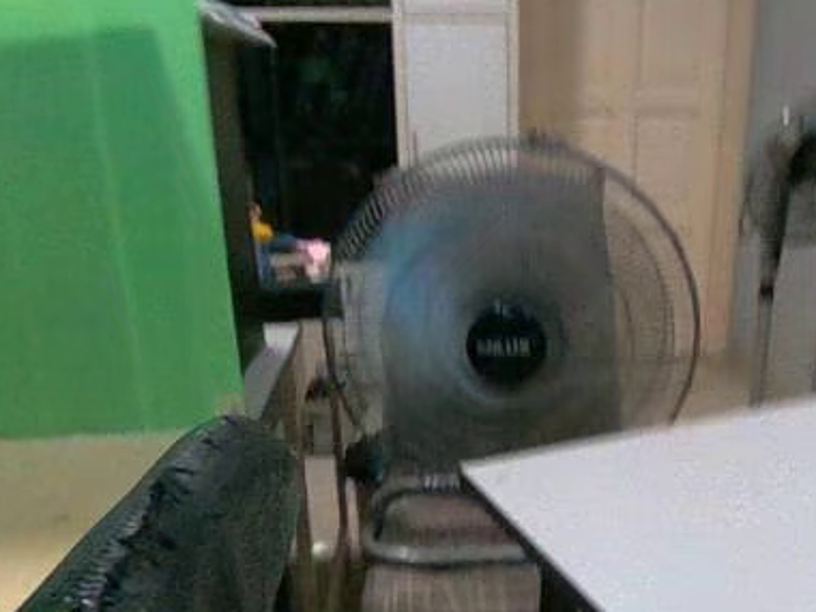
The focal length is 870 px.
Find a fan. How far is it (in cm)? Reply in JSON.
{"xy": [503, 336], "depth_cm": 96.9}
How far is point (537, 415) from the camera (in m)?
1.00
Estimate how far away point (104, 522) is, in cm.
7.5
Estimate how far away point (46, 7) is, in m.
0.65
